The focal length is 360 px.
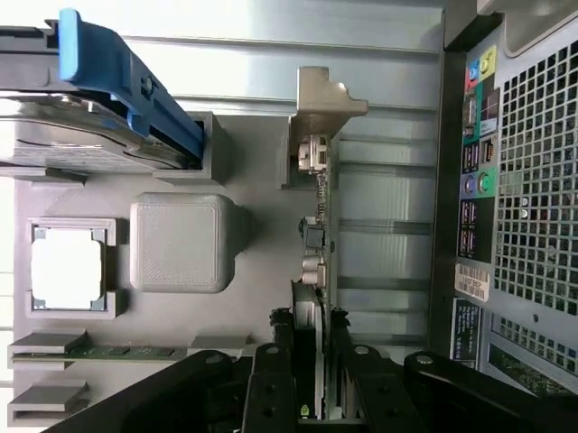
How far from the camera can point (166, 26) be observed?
24.0cm

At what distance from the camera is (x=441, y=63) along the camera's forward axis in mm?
229

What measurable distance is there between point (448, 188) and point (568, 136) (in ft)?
0.29

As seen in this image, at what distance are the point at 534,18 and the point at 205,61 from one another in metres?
0.19

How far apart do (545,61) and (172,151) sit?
16.9cm

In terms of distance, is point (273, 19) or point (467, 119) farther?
point (273, 19)

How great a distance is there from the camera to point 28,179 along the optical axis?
229mm

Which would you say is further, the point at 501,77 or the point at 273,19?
the point at 273,19

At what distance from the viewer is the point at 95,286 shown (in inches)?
8.82

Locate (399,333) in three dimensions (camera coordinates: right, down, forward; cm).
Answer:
(7.6, 7.7, 24.1)

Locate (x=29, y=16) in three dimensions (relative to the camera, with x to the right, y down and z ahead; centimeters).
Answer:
(-17.6, -13.9, 24.0)

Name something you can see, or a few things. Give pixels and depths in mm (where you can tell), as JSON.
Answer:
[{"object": "processor chip", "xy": [68, 269], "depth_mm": 224}, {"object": "gpu", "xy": [316, 225]}, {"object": "blue rail", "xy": [118, 82], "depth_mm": 90}]

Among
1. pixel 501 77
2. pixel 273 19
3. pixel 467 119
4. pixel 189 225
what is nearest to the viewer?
pixel 189 225

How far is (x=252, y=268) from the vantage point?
0.24 metres

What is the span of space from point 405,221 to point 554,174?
0.10 m

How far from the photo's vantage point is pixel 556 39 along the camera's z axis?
5.87 inches

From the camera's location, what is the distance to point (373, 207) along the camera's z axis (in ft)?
0.79

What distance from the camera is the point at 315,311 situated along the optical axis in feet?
0.45
